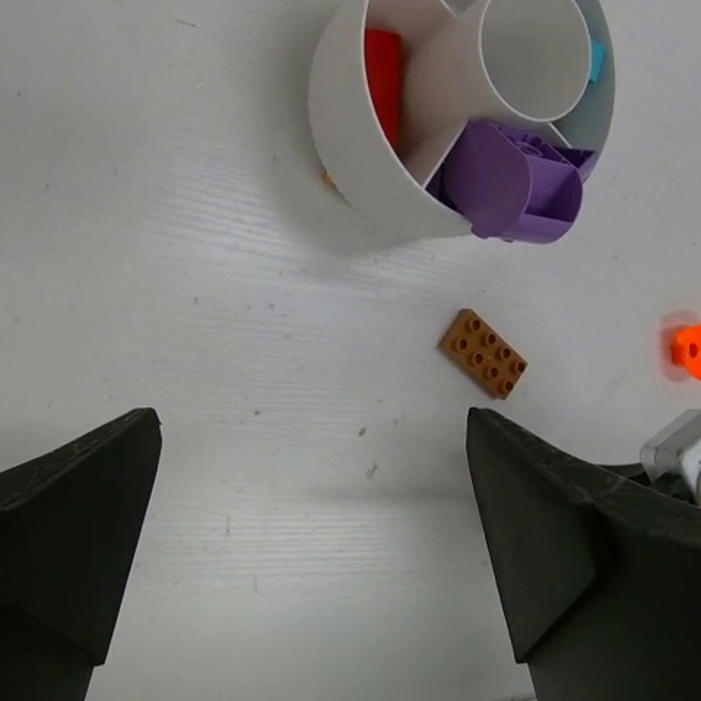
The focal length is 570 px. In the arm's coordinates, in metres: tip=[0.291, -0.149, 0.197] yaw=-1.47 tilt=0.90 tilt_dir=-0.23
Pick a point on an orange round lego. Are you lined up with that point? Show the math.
Orange round lego: pixel (698, 346)
Going straight down, the gripper lands at: (195, 372)
Gap right in the picture ≈ 0.392 m
Gap up in the picture ≈ 0.009 m
Picture right, in the arm's axes = (cos(yaw), sin(yaw)) = (cos(-1.47), sin(-1.47)) = (0.101, -0.995)
Picture up, in the arm's axes = (-sin(yaw), cos(yaw)) = (0.995, 0.101)
Move = gap right · picture right + gap up · picture up = 0.392 · (0.101, -0.995) + 0.009 · (0.995, 0.101) = (0.049, -0.389) m
Target = tip + move = (0.291, -0.149) + (0.049, -0.389) = (0.340, -0.538) m
Distance to move = √(0.049² + (-0.389)²) = 0.392 m
Lined up (within 0.02 m)? 0.392 ≥ 0.02, so no
